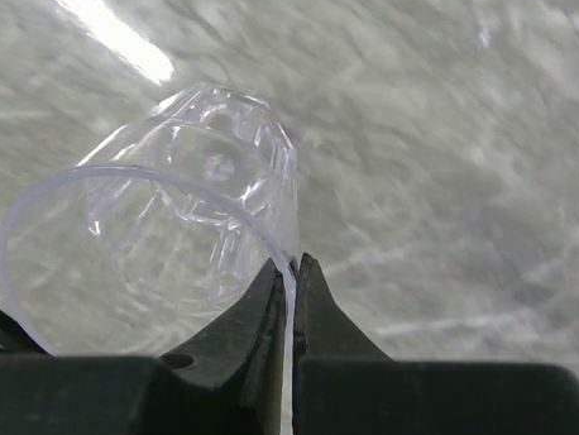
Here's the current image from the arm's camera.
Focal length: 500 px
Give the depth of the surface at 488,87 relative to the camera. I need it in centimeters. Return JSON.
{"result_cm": 22.2}

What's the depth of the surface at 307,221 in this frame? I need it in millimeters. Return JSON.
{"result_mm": 254}

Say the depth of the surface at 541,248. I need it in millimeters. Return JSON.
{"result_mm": 245}

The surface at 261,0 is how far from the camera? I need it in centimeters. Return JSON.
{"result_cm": 22.0}

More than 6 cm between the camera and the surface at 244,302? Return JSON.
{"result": true}

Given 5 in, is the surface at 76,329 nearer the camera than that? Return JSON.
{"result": false}

